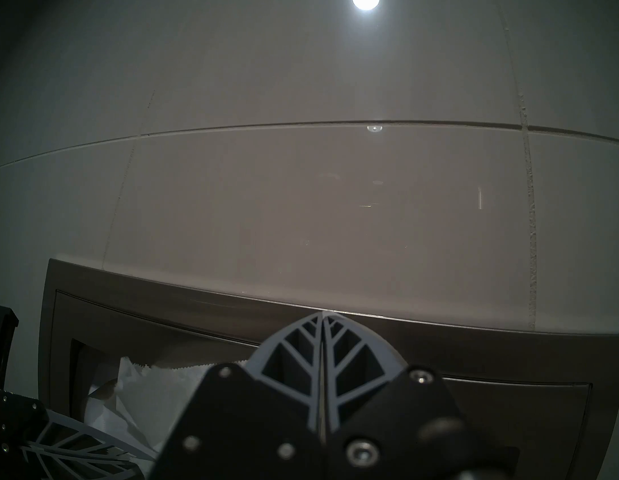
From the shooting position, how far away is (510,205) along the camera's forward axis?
14.1cm

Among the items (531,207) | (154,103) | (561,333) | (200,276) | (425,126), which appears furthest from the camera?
(154,103)

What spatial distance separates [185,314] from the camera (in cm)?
17.5

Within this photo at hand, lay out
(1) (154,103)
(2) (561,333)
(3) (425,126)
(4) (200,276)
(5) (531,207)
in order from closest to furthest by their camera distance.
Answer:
(2) (561,333)
(5) (531,207)
(3) (425,126)
(4) (200,276)
(1) (154,103)

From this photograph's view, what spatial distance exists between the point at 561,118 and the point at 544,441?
0.188 m

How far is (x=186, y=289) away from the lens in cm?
17.9

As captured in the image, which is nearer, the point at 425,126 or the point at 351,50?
the point at 425,126

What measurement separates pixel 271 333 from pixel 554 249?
166 mm

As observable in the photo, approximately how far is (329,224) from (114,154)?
0.216 metres

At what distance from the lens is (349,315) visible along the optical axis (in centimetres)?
14.9

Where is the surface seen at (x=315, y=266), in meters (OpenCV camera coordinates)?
(0.003, 0.016, 0.165)

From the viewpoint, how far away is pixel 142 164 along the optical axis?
0.223 m

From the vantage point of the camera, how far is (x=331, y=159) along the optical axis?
0.579 ft

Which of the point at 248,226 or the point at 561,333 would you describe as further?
the point at 248,226

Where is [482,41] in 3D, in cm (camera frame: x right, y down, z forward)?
(12.2, -14.2, 16.5)

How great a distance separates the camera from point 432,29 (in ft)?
0.584

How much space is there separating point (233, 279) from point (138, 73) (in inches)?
9.81

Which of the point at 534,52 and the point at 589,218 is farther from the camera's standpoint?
the point at 534,52

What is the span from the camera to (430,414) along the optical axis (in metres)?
0.057

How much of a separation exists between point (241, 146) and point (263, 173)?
0.030 m

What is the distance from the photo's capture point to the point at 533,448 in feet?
0.344

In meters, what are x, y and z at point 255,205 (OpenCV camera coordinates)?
(-0.037, -0.023, 0.185)

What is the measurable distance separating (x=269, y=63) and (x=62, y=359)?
302 millimetres
